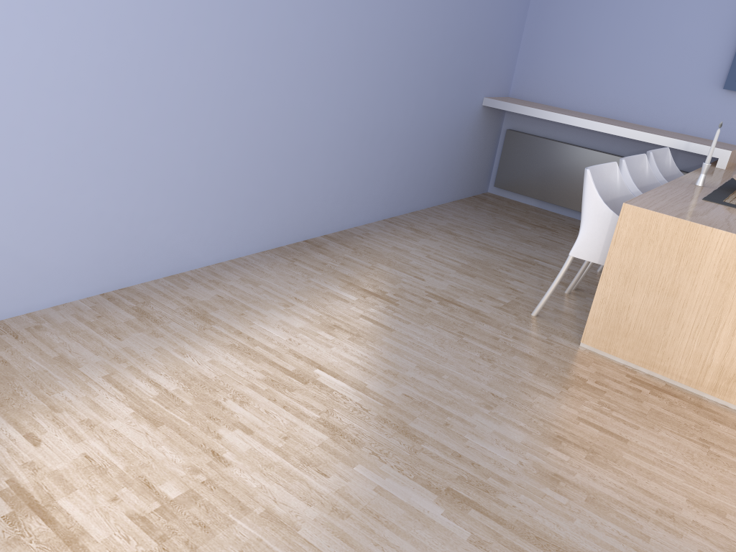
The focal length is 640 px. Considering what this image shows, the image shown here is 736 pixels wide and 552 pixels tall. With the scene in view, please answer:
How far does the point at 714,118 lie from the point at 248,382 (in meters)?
3.95

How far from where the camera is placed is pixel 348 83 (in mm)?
3696

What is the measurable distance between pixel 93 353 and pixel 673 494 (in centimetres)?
211

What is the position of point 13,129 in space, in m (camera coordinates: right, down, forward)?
(-1.28, -0.53, 2.31)

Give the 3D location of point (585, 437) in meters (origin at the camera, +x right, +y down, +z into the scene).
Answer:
(0.80, 0.60, 2.35)

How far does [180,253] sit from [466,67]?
8.83 feet

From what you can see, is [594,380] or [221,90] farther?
[221,90]

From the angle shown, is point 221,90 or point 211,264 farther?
point 211,264

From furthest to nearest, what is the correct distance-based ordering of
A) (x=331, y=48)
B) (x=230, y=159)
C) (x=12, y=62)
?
1. (x=331, y=48)
2. (x=230, y=159)
3. (x=12, y=62)

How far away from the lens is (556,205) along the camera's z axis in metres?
5.39

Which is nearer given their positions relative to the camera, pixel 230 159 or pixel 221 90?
pixel 221 90

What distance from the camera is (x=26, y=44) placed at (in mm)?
2243

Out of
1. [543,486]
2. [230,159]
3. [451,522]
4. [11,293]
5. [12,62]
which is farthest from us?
[230,159]

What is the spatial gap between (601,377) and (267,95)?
2097mm

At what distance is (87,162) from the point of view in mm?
2576

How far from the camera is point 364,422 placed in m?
2.23

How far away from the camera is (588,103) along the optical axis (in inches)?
199

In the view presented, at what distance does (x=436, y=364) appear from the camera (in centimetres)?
270

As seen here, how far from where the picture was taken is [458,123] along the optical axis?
4900 millimetres

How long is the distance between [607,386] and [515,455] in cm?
77

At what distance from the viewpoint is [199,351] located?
252 cm

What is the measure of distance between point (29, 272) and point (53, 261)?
100 mm

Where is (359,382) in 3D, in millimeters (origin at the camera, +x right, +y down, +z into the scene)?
(-32, 412, 2478)
